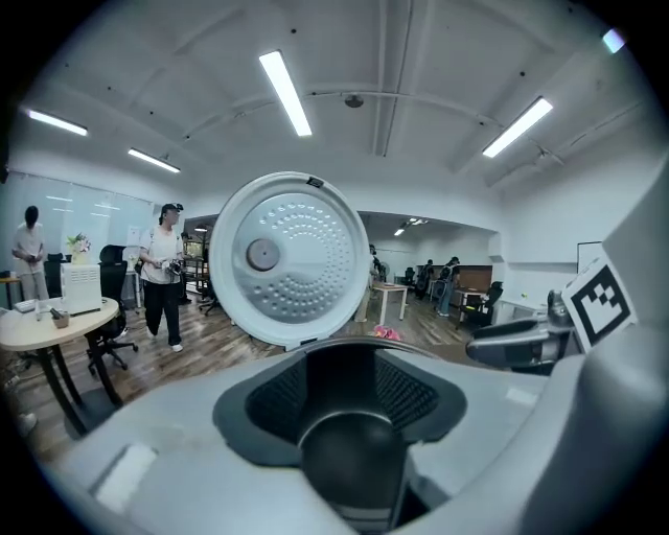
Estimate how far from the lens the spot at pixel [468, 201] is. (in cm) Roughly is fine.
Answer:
250 centimeters
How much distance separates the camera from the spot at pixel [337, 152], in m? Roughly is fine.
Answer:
2.74 meters
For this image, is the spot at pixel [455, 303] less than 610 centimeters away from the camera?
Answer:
yes
